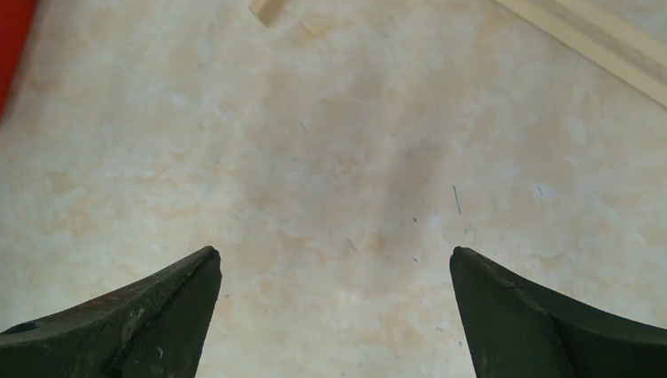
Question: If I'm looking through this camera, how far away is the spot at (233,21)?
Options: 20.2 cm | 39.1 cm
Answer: 39.1 cm

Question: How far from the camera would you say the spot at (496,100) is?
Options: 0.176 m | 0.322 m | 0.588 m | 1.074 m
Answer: 0.322 m

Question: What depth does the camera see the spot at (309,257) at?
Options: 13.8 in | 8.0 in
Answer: 13.8 in

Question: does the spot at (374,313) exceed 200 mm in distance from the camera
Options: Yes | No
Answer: Yes

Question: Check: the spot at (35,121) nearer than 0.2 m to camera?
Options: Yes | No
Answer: No

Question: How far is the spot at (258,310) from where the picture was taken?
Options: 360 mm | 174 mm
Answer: 360 mm

